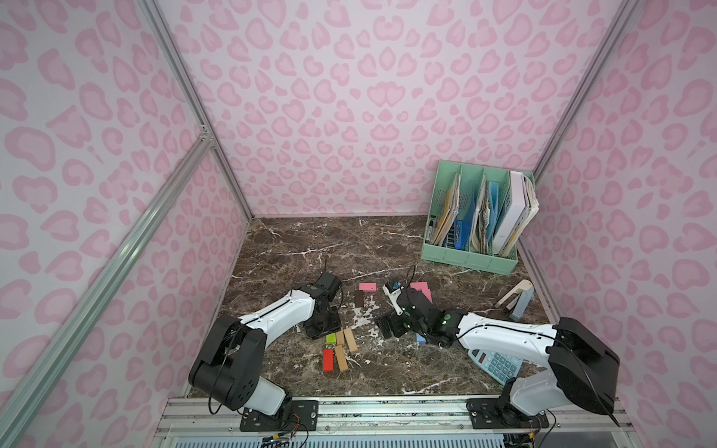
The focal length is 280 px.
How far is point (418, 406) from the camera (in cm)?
77.2
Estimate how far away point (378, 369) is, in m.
0.83
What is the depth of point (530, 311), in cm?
94.1
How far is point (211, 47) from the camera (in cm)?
78.7
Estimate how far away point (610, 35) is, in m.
0.75
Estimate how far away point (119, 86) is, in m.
0.64
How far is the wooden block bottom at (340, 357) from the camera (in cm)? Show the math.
Opposite edges: (337, 344), (344, 370)
Real size ~ 7.7 cm
Size in pixels = sqrt((344 - 337)**2 + (370 - 344)**2) = 27 px
Depth = focal length * real size / size in pixels = 280 * 7.7 / 27 = 79.9 cm
